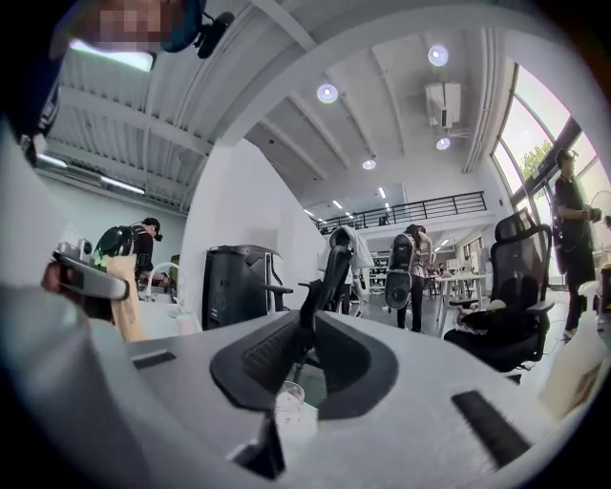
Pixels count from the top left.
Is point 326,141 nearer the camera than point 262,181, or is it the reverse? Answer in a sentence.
Checking point 326,141 against point 262,181, the one with less depth is point 262,181.
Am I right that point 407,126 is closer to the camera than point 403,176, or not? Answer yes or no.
yes
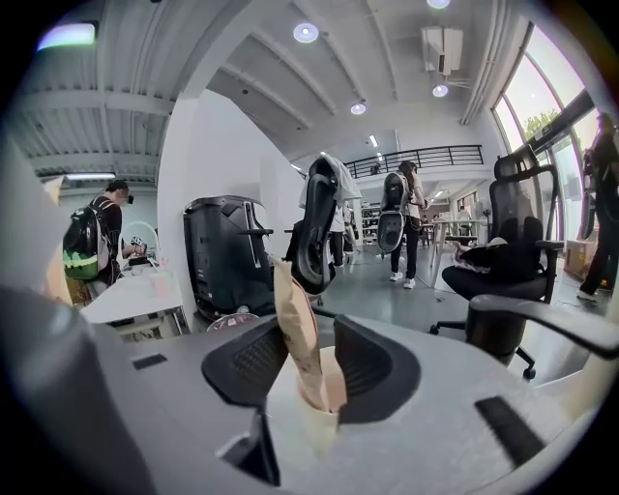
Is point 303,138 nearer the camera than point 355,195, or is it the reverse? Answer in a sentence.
Checking point 303,138 against point 355,195, the one with less depth is point 355,195.
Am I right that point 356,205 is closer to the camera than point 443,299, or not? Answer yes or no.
no
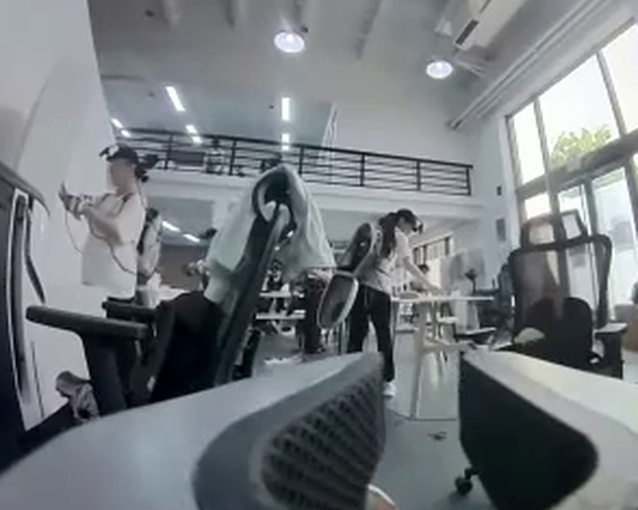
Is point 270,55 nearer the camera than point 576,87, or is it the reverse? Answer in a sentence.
Checking point 270,55 against point 576,87, the one with less depth is point 576,87.
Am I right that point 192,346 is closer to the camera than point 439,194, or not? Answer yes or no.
yes
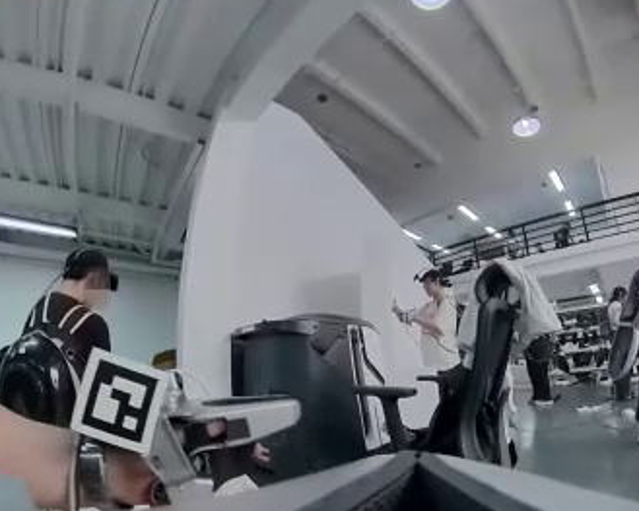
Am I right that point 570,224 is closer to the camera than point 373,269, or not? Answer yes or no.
no
